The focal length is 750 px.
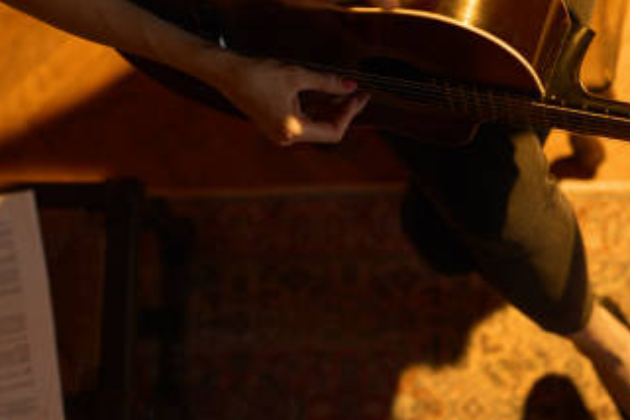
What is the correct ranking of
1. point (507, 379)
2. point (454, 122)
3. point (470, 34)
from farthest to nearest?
point (507, 379) > point (454, 122) > point (470, 34)

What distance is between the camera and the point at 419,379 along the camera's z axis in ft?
4.74

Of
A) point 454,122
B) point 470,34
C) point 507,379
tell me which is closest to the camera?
point 470,34

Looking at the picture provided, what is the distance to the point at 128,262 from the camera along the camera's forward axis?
3.91ft

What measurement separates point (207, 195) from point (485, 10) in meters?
0.81

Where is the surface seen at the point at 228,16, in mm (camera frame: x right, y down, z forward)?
(-115, -258, 993)

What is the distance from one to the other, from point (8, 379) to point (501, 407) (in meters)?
0.87

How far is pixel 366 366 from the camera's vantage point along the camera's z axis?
146cm

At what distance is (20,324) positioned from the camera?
1.23 metres

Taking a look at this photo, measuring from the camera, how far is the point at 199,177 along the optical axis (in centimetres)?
156

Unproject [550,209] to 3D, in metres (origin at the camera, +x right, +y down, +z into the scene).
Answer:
(0.33, 0.00, 1.08)

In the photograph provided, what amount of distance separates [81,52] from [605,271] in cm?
116

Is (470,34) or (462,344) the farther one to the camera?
(462,344)

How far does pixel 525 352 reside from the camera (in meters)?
1.43

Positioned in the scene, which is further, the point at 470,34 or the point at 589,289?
the point at 589,289

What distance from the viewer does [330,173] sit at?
153 cm

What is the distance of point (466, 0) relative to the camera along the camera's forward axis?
0.88m

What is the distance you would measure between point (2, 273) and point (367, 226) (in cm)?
67

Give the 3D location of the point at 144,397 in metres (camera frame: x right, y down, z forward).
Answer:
(-0.33, 0.36, 1.47)

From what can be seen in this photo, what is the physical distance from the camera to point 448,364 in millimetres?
1437

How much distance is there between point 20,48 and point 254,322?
80 cm

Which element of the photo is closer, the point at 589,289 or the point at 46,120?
the point at 589,289

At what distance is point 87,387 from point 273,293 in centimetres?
40
